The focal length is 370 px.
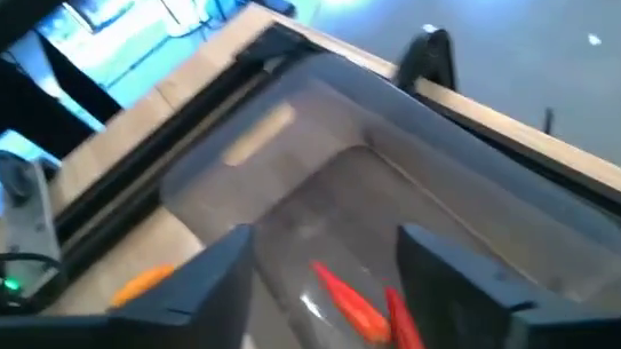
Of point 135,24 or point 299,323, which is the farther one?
point 135,24

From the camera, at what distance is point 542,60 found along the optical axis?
4.431 feet

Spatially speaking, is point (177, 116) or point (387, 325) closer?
point (387, 325)

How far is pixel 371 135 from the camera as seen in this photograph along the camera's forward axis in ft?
0.953

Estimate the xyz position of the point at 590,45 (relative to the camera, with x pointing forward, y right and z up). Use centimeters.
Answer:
(131.2, 96.8, 44.7)

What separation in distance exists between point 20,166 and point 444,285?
1.605 feet

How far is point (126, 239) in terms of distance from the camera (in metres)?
0.329

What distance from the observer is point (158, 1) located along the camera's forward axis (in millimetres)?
2474

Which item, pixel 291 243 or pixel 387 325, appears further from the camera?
pixel 291 243

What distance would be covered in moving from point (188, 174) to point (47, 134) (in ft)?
1.196

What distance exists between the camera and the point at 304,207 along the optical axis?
0.903 ft

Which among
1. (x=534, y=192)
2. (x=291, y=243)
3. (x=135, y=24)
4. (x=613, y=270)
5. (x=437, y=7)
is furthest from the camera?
(x=135, y=24)

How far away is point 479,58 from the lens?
1466mm

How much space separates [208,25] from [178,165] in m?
2.242

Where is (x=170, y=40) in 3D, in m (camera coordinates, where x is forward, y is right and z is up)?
(2.349, -0.897, 0.859)

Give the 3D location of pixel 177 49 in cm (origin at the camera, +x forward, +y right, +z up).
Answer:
(224.7, -81.5, 76.4)

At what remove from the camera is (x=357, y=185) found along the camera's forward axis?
26.9 cm

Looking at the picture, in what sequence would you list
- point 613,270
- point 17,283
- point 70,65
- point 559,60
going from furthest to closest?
point 559,60
point 70,65
point 17,283
point 613,270

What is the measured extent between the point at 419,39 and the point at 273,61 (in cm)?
15.2

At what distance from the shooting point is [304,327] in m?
0.227

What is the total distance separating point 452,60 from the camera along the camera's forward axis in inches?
11.52

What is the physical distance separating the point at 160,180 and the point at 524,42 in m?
1.525

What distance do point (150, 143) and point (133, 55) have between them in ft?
7.822
